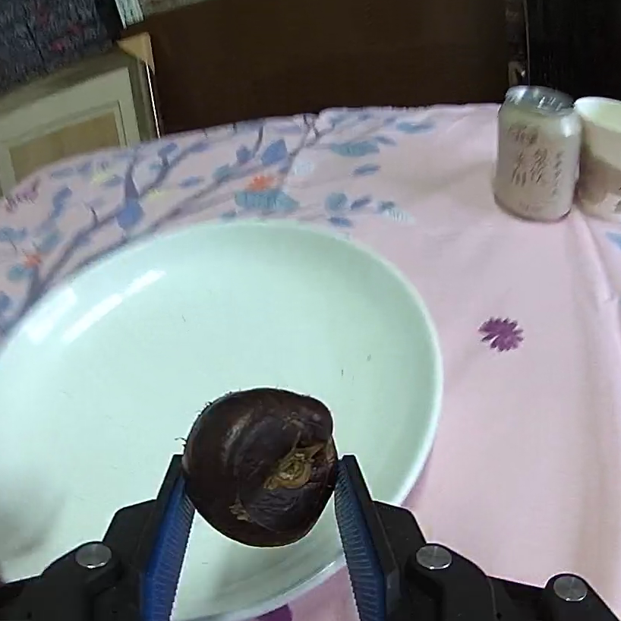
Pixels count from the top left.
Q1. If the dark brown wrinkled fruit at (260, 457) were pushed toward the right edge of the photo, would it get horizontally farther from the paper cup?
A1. no

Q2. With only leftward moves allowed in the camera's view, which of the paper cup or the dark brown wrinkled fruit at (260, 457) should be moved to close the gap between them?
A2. the paper cup

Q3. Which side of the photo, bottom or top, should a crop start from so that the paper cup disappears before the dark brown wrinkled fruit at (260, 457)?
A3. top

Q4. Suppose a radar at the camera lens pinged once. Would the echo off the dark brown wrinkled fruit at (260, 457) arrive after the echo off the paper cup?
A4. no

